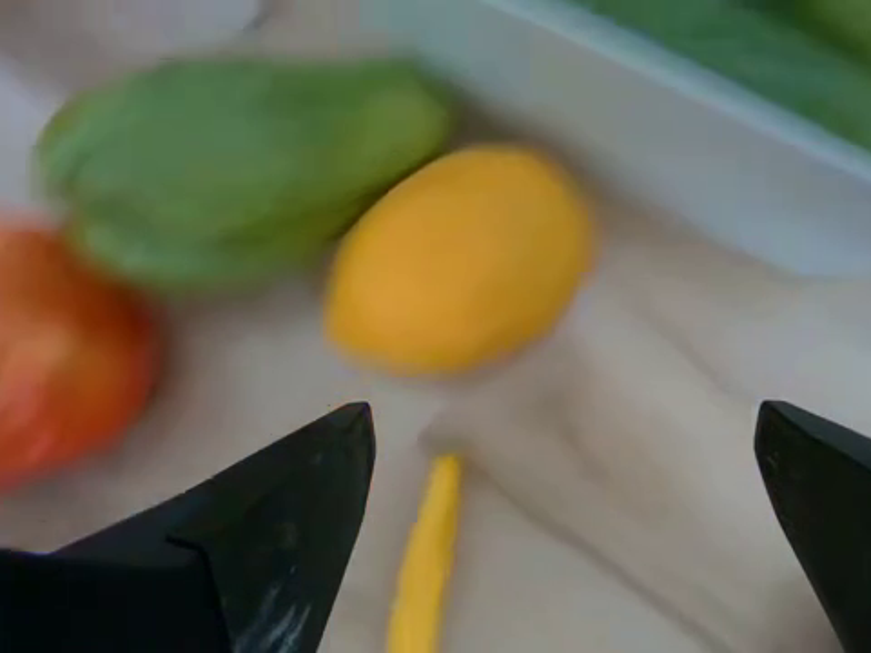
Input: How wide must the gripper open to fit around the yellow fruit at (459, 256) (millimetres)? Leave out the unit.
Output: 53
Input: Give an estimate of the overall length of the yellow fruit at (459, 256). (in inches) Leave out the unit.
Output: 3.1
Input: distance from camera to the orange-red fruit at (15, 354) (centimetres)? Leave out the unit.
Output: 13.6
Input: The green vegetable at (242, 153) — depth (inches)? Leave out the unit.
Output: 5.4
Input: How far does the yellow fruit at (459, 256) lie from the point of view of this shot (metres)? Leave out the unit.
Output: 0.145
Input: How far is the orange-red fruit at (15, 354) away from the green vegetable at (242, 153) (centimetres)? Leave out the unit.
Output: 7.1
